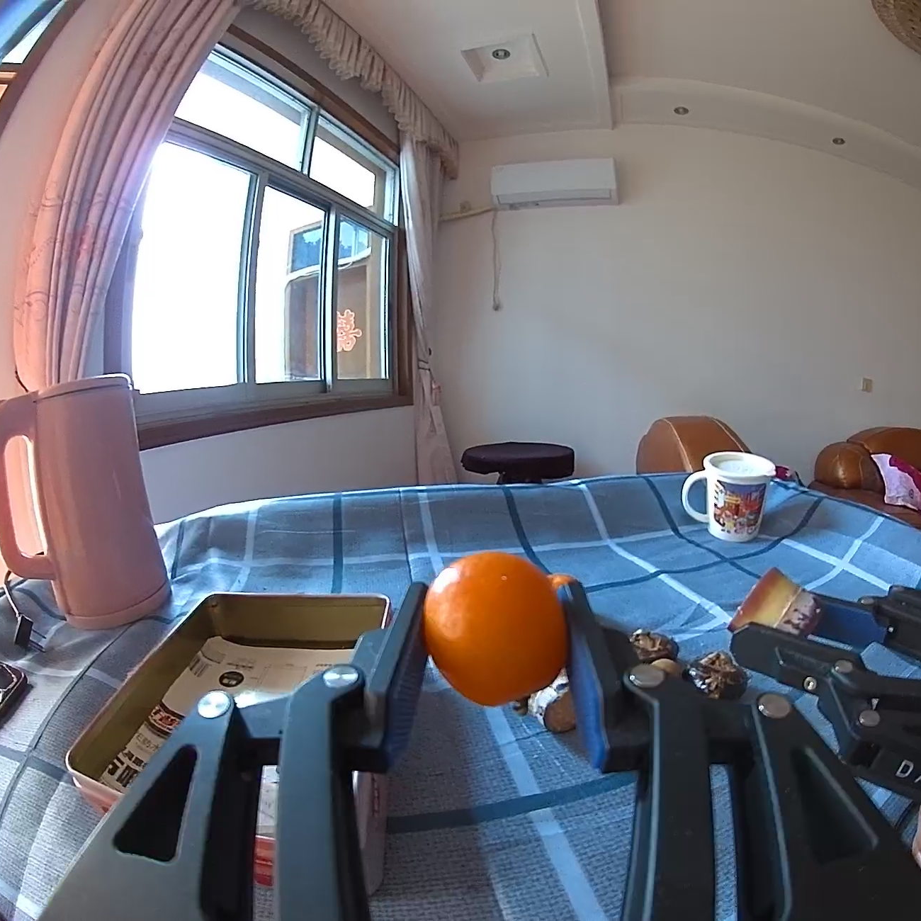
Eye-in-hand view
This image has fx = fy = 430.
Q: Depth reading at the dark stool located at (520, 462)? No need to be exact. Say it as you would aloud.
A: two hundred eighteen centimetres
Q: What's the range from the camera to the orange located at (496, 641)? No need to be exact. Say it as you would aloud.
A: nine centimetres
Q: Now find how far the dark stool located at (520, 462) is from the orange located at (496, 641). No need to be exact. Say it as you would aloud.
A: two hundred nine centimetres
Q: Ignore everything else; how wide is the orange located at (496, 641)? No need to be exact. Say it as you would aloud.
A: three centimetres
